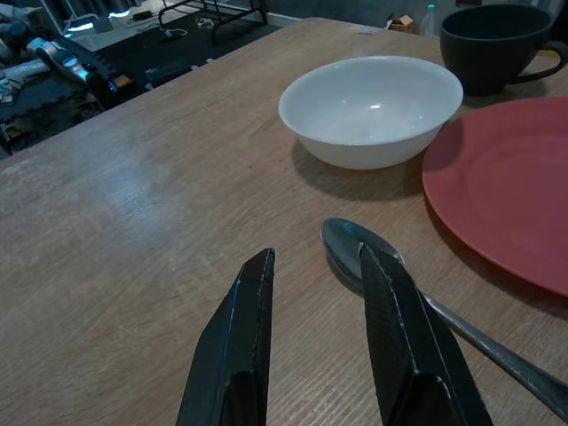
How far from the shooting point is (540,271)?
0.705 feet

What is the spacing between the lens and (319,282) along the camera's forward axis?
0.250 meters

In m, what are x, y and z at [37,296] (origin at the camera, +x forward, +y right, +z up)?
(0.282, -0.195, -0.065)

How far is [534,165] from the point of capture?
0.955 ft

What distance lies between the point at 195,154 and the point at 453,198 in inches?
10.10

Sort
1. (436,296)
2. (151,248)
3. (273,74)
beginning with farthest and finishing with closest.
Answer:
(273,74), (151,248), (436,296)

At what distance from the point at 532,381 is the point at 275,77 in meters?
0.424

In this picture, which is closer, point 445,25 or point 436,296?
point 436,296

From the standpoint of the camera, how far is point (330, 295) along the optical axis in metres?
0.241

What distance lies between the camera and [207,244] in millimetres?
293

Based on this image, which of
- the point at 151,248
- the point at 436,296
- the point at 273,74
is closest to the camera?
the point at 436,296

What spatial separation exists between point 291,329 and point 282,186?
0.140 m

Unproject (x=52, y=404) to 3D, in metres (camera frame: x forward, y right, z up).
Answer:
(0.220, -0.143, -0.115)

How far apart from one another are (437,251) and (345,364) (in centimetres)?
10.3

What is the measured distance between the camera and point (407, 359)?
0.067 meters

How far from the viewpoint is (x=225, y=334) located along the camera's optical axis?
7.2 centimetres

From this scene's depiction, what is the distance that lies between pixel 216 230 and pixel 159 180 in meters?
0.104

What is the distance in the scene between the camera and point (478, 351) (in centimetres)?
20.2

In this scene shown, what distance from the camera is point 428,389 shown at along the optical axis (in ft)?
0.216

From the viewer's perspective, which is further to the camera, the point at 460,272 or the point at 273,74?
the point at 273,74

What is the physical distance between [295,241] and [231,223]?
0.062 metres

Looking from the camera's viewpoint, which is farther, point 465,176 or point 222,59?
point 222,59

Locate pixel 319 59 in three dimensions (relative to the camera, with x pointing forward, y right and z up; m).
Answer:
(0.512, 0.043, 0.218)
